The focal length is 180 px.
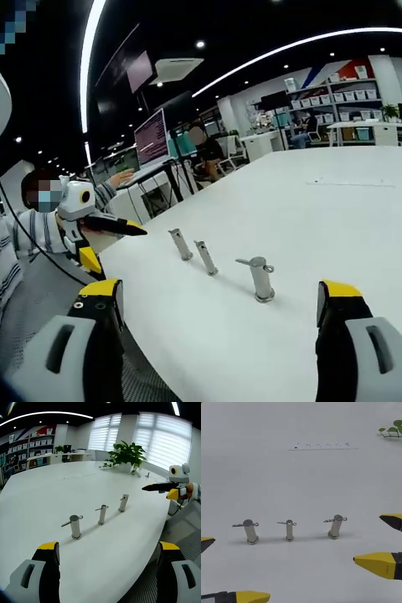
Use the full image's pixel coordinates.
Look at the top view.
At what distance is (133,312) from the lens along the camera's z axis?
0.788 feet

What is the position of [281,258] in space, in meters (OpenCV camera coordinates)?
(0.127, 0.091, 0.252)

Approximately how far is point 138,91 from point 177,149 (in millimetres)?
1376

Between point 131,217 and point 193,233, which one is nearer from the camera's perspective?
point 193,233

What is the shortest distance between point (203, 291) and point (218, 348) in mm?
104

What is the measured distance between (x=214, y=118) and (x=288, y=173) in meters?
5.918

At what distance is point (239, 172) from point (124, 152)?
17.134 feet

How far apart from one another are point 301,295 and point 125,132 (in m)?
6.031

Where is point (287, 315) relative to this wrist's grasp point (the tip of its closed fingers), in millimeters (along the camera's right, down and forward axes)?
(86, 69, 35)

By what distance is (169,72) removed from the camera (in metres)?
2.623

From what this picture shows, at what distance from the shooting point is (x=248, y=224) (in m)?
0.387

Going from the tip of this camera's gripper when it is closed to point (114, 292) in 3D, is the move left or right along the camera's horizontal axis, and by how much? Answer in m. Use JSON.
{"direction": "left", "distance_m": 0.083}

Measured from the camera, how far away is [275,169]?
0.719 metres

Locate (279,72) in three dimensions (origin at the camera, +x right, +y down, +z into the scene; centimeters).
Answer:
(236.9, -403.7, 404.4)

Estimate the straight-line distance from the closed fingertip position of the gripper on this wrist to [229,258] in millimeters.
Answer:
188

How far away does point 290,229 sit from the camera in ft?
1.020

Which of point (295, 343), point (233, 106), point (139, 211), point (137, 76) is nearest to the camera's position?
point (295, 343)

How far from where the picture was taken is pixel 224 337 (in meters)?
0.162

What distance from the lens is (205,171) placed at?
98.99 inches

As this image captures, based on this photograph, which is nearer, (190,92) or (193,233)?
(193,233)

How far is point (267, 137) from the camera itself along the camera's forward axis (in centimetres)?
341.4

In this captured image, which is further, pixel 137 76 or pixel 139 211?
pixel 139 211

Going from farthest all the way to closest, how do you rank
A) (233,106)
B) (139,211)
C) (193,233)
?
(233,106), (139,211), (193,233)

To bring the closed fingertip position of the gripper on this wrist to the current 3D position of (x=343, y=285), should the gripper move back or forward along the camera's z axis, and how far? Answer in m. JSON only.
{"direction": "back", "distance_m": 0.022}

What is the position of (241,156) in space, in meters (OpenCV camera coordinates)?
(0.850, -0.953, 3.688)

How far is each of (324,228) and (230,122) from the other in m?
6.109

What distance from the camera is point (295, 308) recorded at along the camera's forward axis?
0.161 metres
